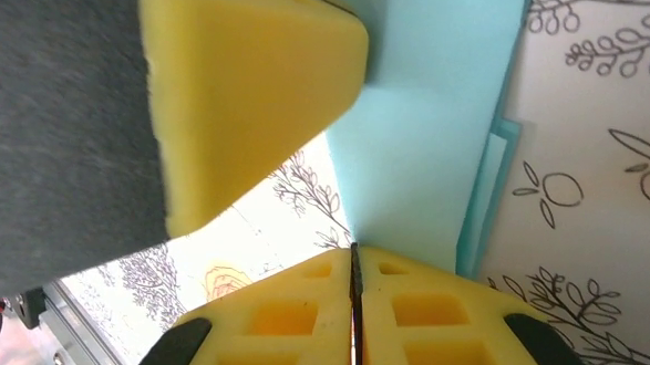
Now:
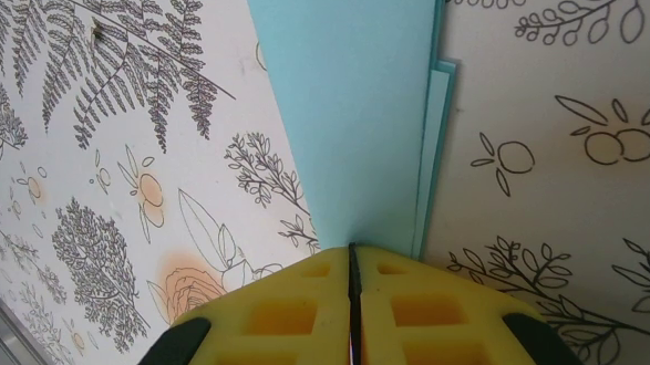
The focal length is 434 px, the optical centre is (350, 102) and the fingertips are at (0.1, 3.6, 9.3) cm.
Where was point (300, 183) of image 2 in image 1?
[336, 197]
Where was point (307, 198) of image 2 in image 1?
[346, 213]
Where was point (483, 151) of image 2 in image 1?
[527, 181]
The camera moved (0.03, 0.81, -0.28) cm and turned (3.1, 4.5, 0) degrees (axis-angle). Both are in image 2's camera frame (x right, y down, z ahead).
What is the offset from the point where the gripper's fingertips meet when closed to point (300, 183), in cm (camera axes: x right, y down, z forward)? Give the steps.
In image 1: (336, 197)
Lens distortion: small
With the camera's turn undone = (336, 197) rotated by (-3.1, -4.5, 0) degrees = (301, 223)
Parallax in y = 223 − 183 = 40 px
Pixels from centre = 223 − 102 = 121 px
Depth = (focal length × move down − pixels from centre × move ahead) / parallax = (434 × 0.81 − 121 × (-0.28)) / 40 = (351.54 − (-33.88)) / 40 = 385.42 / 40 = 9.6 cm
Right of the camera = (x − centre x) × depth / focal length = (300 − 350) × 9.6 / 434 = -1.1 cm
Down from the camera = (y − centre y) × depth / focal length = (183 − 102) × 9.6 / 434 = 1.8 cm
From the fingertips = (right, down, depth) − fingertips = (-1.1, 1.8, 9.6) − (0.1, 3.6, 9.3) = (-1.2, -1.8, 0.3) cm
Would closing now pinch that exact spot? maybe
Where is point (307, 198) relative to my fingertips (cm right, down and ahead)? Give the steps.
In image 1: (346, 213)
Lens distortion: small
With the camera's turn undone = (346, 213) rotated by (-3.1, -4.5, 0) degrees = (311, 239)
Parallax in y = 239 − 198 = 41 px
Pixels from centre = 239 − 102 = 137 px
Depth = (focal length × move down − pixels from centre × move ahead) / parallax = (434 × 0.81 − 137 × (-0.28)) / 41 = (351.54 − (-38.36)) / 41 = 389.9 / 41 = 9.5 cm
Right of the camera = (x − centre x) × depth / focal length = (307 − 350) × 9.5 / 434 = -0.9 cm
Down from the camera = (y − centre y) × depth / focal length = (198 − 102) × 9.5 / 434 = 2.1 cm
From the fingertips = (right, down, depth) − fingertips = (-0.9, 2.1, 9.5) − (0.1, 3.6, 9.3) = (-1.0, -1.5, 0.2) cm
Would closing now pinch that exact spot? maybe
